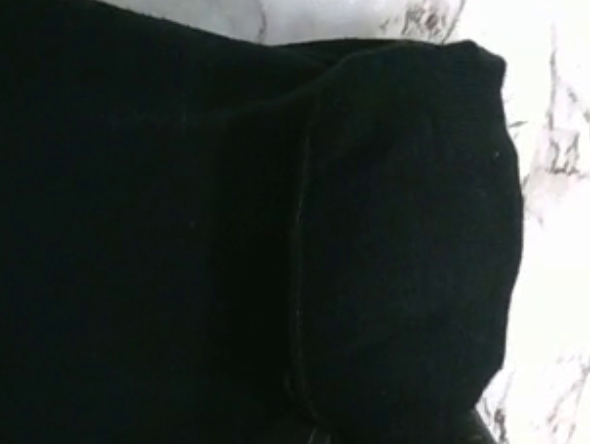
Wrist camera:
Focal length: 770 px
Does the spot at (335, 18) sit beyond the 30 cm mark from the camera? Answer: nope
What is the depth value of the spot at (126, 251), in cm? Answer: The distance between the lens and the spot at (126, 251) is 13.4 cm.
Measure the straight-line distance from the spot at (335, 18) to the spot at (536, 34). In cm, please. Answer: In the real scene, the spot at (335, 18) and the spot at (536, 34) are separated by 4.8 cm, point to point.
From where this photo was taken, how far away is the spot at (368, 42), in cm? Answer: The camera sees the spot at (368, 42) at a depth of 15.0 cm.
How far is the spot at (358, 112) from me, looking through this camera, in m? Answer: The depth of the spot at (358, 112) is 0.105 m.
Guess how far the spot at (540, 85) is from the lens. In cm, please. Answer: The camera sees the spot at (540, 85) at a depth of 17.0 cm.
